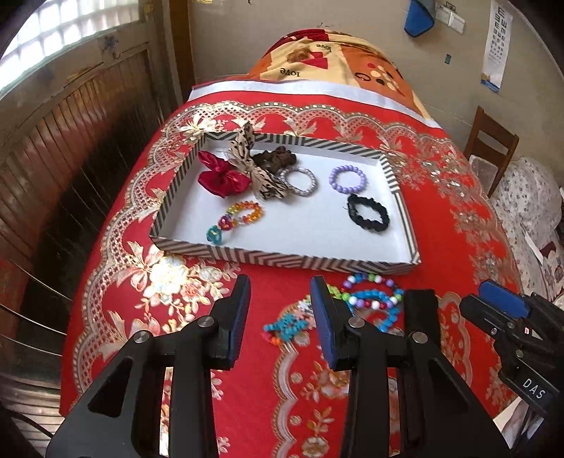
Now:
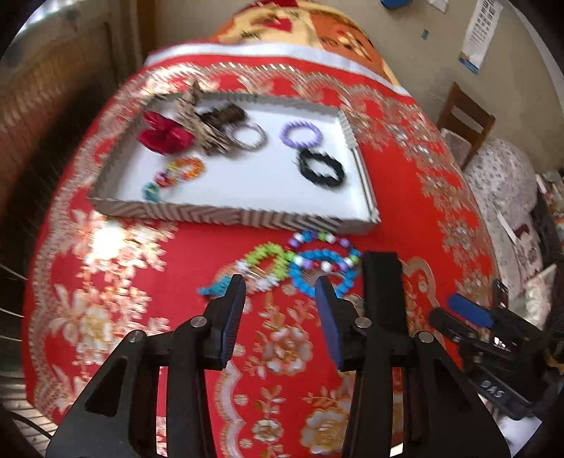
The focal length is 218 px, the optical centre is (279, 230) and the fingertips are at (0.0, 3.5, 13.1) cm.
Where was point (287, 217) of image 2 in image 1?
[344, 262]
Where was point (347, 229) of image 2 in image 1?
[392, 271]
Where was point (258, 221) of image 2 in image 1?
[318, 265]
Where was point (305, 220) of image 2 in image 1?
[358, 265]
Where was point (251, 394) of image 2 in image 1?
[304, 416]
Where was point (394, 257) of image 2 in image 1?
[431, 293]
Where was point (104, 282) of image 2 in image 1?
[166, 315]
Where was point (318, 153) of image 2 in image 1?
[364, 197]
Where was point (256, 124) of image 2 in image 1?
[307, 169]
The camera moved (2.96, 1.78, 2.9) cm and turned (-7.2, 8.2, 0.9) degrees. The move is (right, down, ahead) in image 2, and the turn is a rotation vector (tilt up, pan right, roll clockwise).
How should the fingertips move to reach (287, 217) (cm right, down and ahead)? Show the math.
Same point in image 1: (344, 262)
Lens distortion: too large to triangulate
Estimated depth ≈ 20.8 cm
Right of the camera = (x − centre x) × depth ÷ focal length = (287 − 279) × 20.8 ÷ 218 = 0.8 cm
Down from the camera = (y − centre y) × depth ÷ focal length = (217 − 230) × 20.8 ÷ 218 = -1.2 cm
Offset = (right, down, depth) − fingertips = (0.8, -1.2, 20.8) − (0.0, 3.5, 13.1) = (0.8, -4.7, 7.7) cm
Between the fingers? no
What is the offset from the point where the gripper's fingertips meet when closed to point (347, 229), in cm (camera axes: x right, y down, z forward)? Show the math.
Same point in image 1: (392, 271)
Lens distortion: too large to triangulate
Estimated depth ≈ 23.1 cm
Right of the camera ≈ 7.4 cm
Down from the camera ≈ -0.2 cm
Offset = (right, down, depth) − fingertips = (7.4, -0.2, 23.1) − (0.0, 3.5, 13.1) = (7.4, -3.7, 10.0) cm
Between the fingers? no
